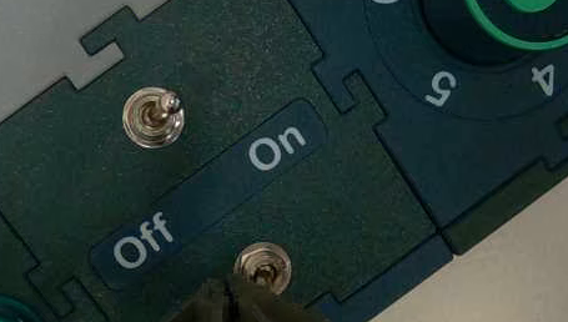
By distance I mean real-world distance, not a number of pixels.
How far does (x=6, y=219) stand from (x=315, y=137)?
0.090m

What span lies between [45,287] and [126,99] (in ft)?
0.190

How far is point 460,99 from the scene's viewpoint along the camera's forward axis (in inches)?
6.67

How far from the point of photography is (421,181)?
0.551 feet

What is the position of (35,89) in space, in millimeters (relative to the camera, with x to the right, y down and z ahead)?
(-67, -20, 140)

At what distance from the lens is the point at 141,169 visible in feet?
0.484

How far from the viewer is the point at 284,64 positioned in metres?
0.157

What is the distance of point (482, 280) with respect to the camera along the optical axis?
10.67 inches

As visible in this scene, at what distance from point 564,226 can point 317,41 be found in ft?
0.607

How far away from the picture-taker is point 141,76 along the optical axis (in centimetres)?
14.7

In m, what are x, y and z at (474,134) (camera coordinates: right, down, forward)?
(0.055, -0.007, 0.171)

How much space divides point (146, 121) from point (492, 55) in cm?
9.5

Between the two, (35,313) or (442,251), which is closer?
(35,313)

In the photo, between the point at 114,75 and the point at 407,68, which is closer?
the point at 114,75

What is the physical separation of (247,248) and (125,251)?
35 mm

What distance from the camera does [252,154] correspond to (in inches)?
6.11

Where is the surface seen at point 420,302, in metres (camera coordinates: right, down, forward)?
(0.063, 0.067, 0.264)

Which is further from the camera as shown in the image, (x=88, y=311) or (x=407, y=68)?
(x=407, y=68)

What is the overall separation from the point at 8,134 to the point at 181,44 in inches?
2.11

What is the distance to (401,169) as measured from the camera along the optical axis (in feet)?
0.546

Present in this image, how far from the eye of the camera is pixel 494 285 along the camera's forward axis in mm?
273
